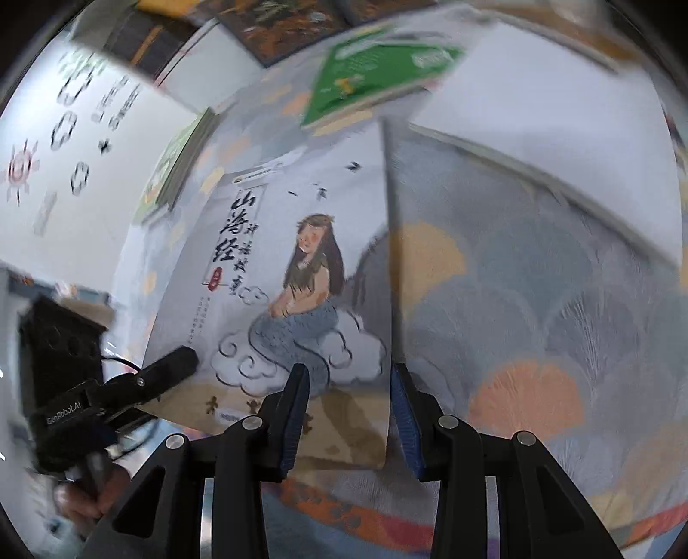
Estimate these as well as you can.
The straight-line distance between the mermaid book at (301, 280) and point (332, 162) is 8.7 cm.
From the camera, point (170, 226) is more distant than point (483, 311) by 19.9 cm.
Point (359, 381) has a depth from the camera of 12.0 cm.
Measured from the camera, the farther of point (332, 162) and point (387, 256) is point (332, 162).
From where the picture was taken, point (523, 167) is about 9.3 cm away.
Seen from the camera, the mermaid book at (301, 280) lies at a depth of 14.9 cm.
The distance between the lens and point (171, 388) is 13.0 cm.
